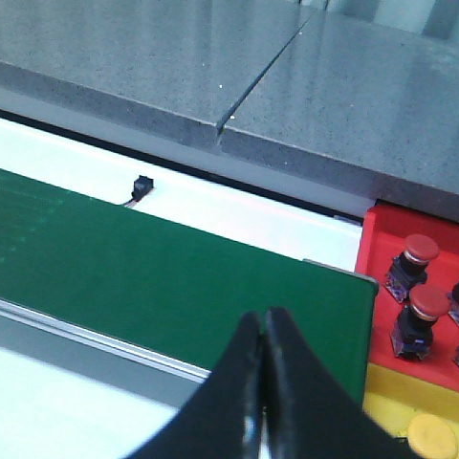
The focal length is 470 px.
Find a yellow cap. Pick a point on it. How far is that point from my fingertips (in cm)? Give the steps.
Where the fingertips would meet: at (272, 347), depth ≈ 11.7 cm
Yellow cap: at (430, 435), depth ≈ 34.5 cm
Forward = object depth - fingertip depth = 34.5 - 11.7 = 22.8 cm
Right of the fingertips ≈ 12.0 cm
Down from the fingertips ≈ 12.6 cm
Distance = √(forward² + right² + down²) = √(22.8² + 12.0² + 12.6²) = 28.7 cm
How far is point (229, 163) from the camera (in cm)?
64.9
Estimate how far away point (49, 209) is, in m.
0.477
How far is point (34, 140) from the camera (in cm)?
68.0
